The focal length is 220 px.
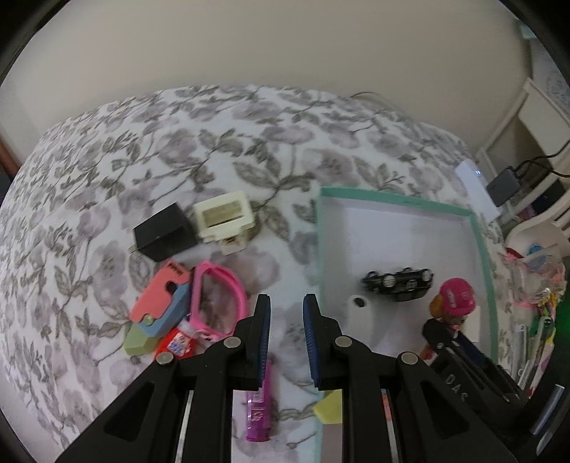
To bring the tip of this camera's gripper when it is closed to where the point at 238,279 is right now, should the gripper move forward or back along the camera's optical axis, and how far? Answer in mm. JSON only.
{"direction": "forward", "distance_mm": 50}

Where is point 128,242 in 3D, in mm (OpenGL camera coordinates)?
(-174, 3, -200)

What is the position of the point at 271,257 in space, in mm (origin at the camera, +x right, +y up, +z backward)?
(-12, -12, -206)

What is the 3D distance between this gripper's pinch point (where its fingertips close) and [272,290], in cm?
6.4

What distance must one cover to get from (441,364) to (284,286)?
144 millimetres

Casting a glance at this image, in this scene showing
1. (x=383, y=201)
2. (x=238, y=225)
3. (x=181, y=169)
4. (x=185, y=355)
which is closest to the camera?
(x=185, y=355)

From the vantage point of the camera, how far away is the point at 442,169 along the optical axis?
0.932 feet

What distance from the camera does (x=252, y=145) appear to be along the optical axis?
0.257m

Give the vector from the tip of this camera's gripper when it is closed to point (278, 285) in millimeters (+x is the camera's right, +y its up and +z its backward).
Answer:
(-5, -2, -66)

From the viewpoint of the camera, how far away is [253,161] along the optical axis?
0.823ft

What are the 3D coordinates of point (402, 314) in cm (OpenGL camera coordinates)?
(11.7, -6.9, -18.8)

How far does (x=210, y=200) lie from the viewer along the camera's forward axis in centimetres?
19.2

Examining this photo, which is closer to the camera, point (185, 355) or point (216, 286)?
point (185, 355)

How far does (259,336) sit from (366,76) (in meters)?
0.464

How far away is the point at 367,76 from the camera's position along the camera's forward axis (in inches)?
12.20

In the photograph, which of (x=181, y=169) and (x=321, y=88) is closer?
(x=181, y=169)

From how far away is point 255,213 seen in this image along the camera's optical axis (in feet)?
0.731

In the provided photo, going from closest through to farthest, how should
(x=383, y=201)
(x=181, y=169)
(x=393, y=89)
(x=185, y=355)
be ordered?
(x=185, y=355), (x=383, y=201), (x=181, y=169), (x=393, y=89)

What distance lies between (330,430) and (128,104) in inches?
25.22

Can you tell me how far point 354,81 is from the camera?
1.075 ft

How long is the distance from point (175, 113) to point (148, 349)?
1.167ft

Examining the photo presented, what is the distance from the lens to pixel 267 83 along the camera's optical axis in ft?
1.147

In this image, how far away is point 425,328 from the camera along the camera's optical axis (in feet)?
0.499

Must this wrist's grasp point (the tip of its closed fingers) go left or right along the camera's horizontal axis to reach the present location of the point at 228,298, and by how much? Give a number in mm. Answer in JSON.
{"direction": "left", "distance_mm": 50}

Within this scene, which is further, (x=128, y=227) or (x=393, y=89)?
(x=393, y=89)

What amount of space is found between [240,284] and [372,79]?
0.437 metres

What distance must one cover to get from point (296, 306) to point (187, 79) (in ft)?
1.591
